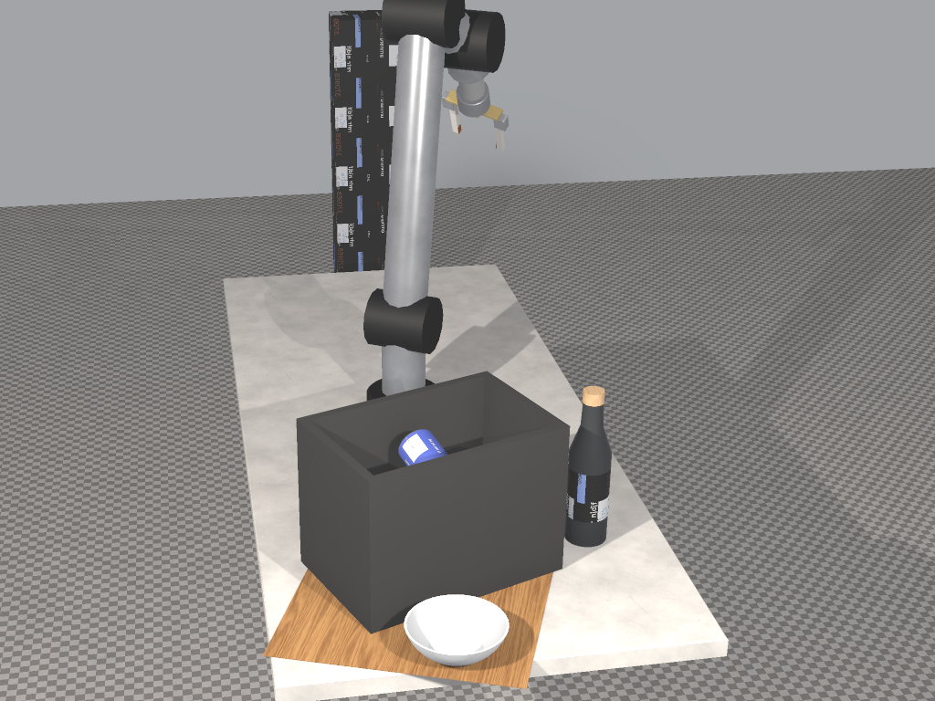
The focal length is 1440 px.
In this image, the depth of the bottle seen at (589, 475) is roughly 199cm.
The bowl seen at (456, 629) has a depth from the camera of 183cm.
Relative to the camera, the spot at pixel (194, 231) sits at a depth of 595cm.
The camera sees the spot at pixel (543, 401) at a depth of 247cm.
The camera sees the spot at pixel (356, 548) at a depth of 182cm.
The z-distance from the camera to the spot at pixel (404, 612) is 185cm.
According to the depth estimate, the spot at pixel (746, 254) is 583cm from the camera.
